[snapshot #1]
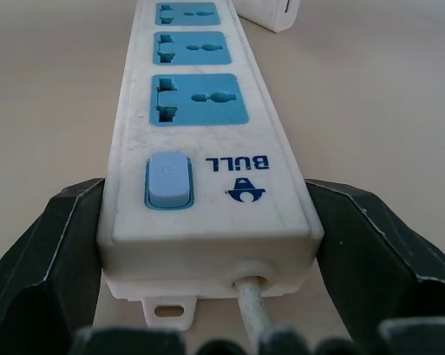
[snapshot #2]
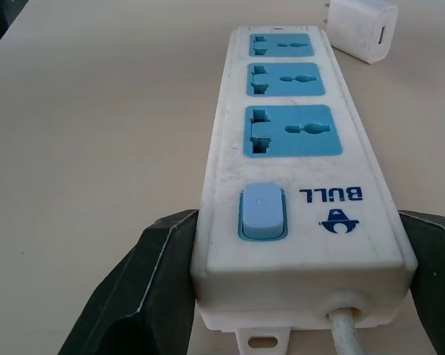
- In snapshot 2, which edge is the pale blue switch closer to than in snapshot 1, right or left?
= right
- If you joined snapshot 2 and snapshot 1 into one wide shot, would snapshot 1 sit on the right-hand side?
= yes
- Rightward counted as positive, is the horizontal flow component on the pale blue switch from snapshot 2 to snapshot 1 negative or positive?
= negative
